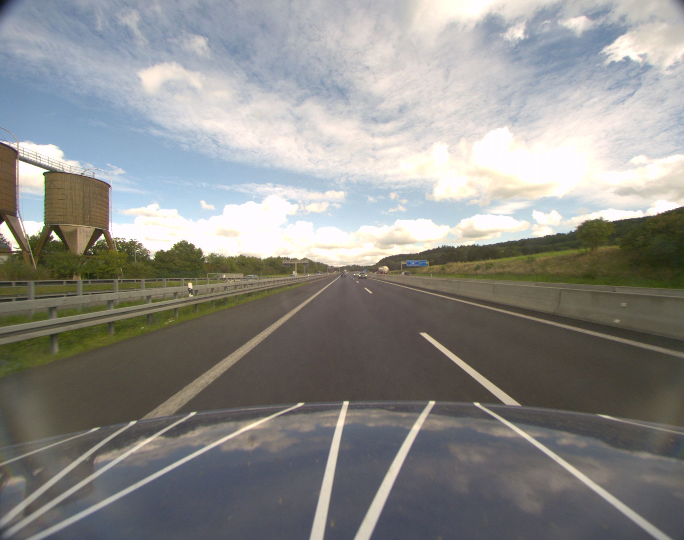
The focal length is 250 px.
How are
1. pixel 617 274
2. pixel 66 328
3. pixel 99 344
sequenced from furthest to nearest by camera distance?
1. pixel 617 274
2. pixel 99 344
3. pixel 66 328

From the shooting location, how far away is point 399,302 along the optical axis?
12.9 m

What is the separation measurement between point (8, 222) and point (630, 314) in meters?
47.2

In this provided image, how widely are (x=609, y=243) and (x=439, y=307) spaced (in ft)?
107

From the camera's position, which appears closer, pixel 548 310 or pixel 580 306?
pixel 580 306

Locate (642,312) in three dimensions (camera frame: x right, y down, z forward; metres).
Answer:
(6.68, 0.94, 5.52)

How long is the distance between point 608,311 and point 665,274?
24401 millimetres

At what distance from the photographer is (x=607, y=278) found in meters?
24.4

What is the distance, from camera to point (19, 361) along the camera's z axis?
5378mm

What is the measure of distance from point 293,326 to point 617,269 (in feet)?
109

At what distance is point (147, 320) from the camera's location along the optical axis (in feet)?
27.5

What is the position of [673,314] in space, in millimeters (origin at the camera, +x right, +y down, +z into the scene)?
(6652, 902, 4965)

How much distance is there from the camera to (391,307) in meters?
11.3

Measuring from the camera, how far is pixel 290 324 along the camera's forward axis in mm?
8252

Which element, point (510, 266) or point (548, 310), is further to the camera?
point (510, 266)

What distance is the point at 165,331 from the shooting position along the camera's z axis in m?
8.11

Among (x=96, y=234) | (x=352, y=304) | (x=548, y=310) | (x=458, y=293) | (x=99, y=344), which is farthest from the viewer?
(x=96, y=234)

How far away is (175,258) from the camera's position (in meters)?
68.7

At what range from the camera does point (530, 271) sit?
117 ft

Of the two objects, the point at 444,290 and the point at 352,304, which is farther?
the point at 444,290

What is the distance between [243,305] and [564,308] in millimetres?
13716

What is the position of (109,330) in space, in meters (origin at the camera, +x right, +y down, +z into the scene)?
(-6.30, 1.64, 7.00)

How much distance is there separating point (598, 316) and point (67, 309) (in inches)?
505
